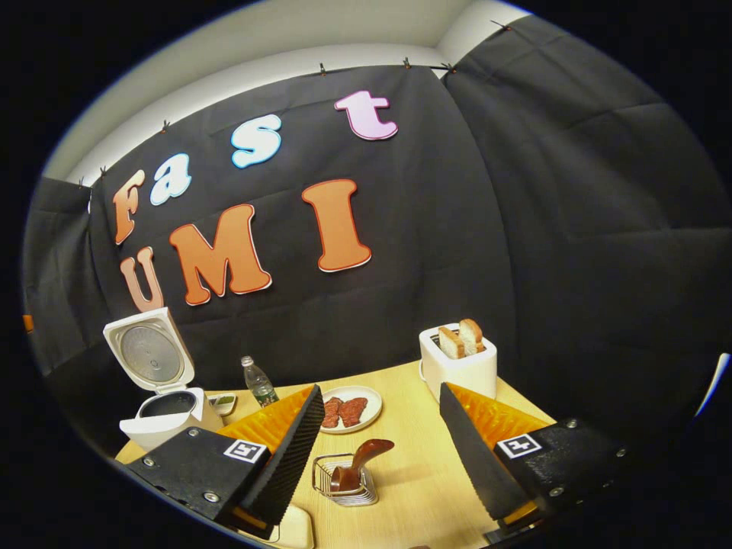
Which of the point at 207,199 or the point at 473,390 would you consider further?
the point at 207,199

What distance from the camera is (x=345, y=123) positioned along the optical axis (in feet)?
2.234

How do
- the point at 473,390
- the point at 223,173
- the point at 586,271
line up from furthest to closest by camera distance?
the point at 223,173, the point at 586,271, the point at 473,390

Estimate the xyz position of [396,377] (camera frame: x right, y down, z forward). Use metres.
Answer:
(0.084, 0.336, 0.638)

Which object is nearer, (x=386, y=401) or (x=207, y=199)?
(x=386, y=401)

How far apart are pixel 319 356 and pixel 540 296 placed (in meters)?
0.757

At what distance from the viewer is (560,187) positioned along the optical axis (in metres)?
0.481

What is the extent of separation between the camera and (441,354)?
1.392 ft

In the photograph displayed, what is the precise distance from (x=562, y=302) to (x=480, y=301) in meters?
0.286

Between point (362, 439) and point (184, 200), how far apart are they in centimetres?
98.5

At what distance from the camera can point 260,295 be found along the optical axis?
0.721 m

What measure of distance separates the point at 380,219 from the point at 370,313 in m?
0.331

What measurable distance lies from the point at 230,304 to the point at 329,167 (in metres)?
0.594

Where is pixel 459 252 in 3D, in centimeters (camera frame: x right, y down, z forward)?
(29.9, -8.1, 74.1)

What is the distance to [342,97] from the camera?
0.669 m

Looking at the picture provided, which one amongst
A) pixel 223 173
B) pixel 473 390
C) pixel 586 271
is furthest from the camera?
pixel 223 173

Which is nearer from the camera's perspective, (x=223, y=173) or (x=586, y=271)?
(x=586, y=271)

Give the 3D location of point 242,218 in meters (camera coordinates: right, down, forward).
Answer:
(-0.393, -0.202, 0.683)

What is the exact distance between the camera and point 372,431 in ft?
1.385

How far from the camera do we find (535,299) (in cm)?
65.1

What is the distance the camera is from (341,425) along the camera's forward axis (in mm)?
460

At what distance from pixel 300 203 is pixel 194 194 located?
421 millimetres

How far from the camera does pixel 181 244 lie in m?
0.671
